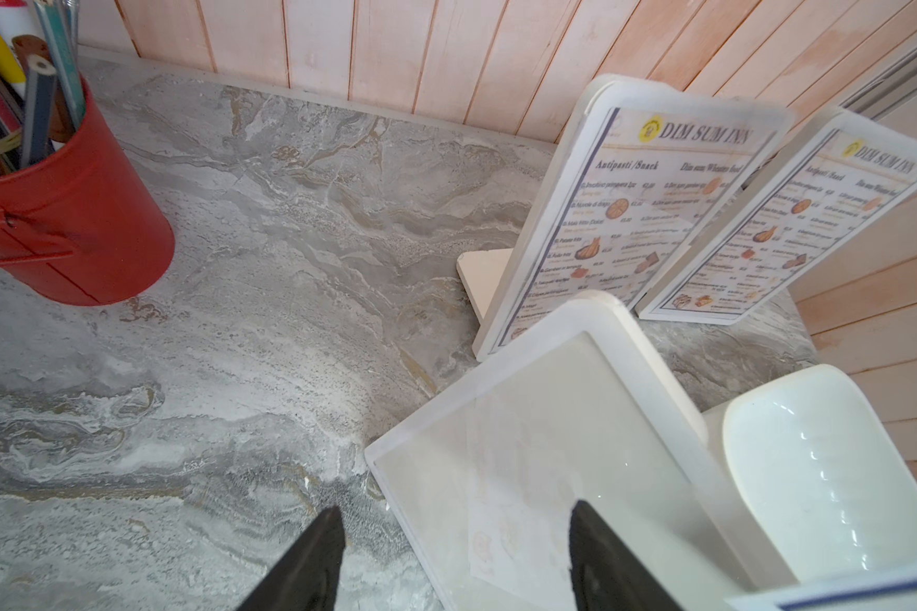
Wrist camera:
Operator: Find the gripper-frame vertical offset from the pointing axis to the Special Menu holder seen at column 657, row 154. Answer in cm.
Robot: up: 7.6 cm
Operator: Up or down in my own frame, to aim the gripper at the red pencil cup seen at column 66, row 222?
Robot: up
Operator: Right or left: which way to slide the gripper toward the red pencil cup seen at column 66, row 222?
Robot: left
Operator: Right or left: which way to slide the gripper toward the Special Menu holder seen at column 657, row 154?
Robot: right
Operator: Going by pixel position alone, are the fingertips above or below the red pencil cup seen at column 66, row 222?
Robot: below
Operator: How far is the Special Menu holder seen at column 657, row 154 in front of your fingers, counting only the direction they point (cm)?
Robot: 15.8 cm
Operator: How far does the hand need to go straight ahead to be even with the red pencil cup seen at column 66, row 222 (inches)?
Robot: 5.0 in
